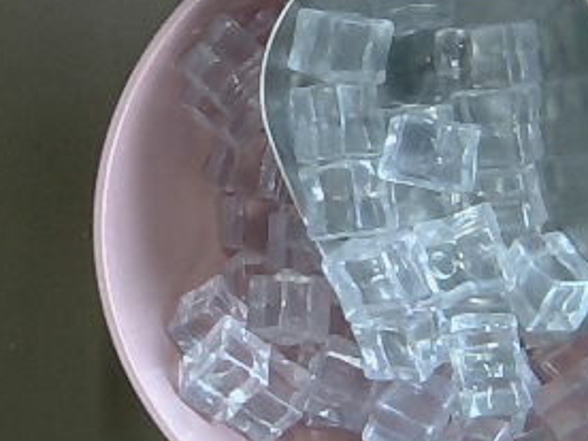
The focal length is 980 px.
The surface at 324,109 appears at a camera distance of 30.5 cm.
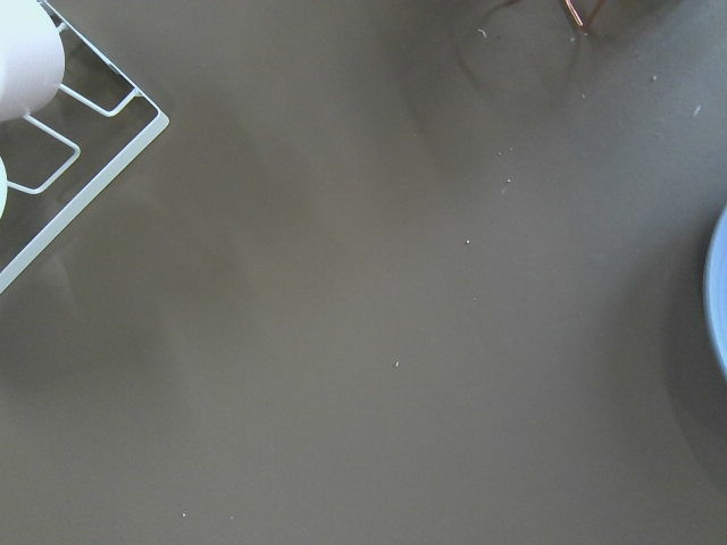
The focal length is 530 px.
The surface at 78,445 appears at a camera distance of 33.8 cm.
